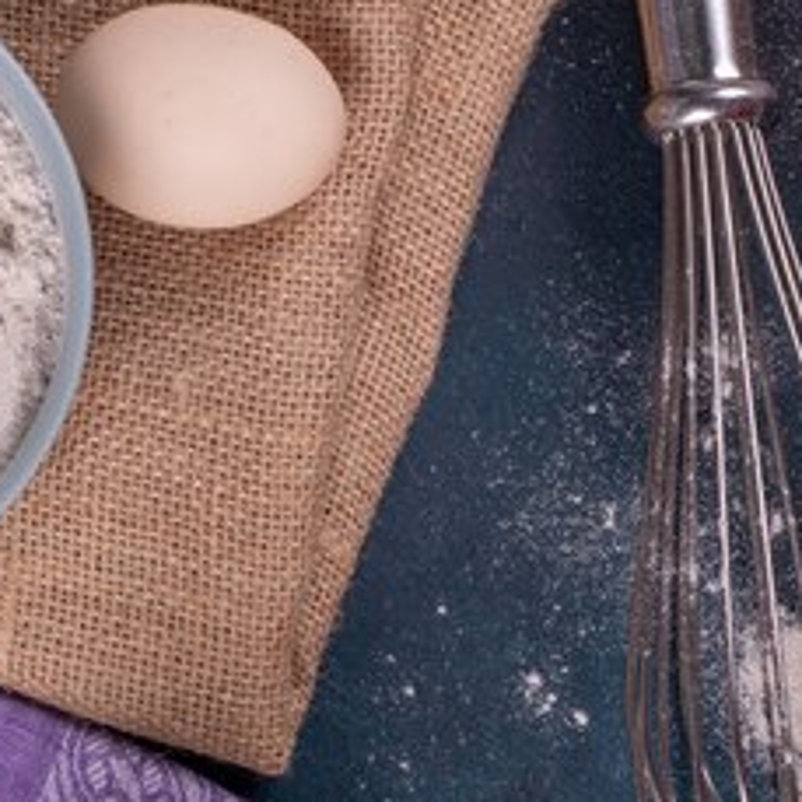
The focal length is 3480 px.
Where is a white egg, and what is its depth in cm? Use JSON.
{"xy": [201, 117], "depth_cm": 60.7}
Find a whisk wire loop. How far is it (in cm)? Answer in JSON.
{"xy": [779, 618], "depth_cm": 71.6}
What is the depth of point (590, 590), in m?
0.715
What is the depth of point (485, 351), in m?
0.712
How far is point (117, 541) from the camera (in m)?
0.669
